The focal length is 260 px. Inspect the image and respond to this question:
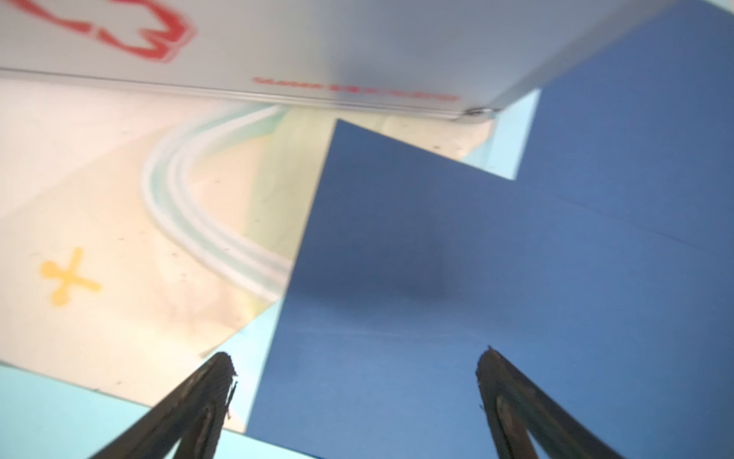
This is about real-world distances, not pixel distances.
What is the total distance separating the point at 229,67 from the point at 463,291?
0.124 metres

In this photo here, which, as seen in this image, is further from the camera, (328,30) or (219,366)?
(219,366)

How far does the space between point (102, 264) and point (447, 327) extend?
0.149 metres

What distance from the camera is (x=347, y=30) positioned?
0.065m

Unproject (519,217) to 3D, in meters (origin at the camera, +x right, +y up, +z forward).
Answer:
(0.074, 0.002, 0.119)

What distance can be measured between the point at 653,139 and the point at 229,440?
0.234m

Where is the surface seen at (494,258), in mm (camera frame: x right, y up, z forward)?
(62, -16, 118)

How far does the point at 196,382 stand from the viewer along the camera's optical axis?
0.077m

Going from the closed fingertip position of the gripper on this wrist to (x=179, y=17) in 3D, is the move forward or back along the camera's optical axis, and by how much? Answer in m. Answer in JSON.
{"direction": "back", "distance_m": 0.031}

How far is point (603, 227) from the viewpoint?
0.402ft

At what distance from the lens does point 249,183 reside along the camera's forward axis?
10.9 centimetres

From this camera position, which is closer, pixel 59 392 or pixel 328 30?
pixel 328 30

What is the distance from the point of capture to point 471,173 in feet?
0.383

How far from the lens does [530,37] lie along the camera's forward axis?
0.207ft

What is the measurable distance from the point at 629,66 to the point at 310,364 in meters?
0.197

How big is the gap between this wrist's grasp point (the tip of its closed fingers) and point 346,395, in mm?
29

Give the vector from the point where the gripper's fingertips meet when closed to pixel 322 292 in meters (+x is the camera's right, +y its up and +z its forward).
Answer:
(-0.016, 0.022, 0.017)

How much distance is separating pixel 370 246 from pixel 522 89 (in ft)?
0.254

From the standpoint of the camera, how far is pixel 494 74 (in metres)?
0.079

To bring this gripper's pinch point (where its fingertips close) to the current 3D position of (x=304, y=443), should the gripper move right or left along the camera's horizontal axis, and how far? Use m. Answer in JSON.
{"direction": "left", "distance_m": 0.024}

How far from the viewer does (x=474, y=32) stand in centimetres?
6.3

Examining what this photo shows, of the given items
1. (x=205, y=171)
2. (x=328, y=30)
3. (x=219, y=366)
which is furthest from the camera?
(x=205, y=171)

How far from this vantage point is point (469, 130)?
0.117 meters

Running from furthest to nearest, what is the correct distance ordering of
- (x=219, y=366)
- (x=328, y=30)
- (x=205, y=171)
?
1. (x=205, y=171)
2. (x=219, y=366)
3. (x=328, y=30)

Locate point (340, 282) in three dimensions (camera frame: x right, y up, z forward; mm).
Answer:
(-9, -25, 113)

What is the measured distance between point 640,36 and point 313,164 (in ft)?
0.541
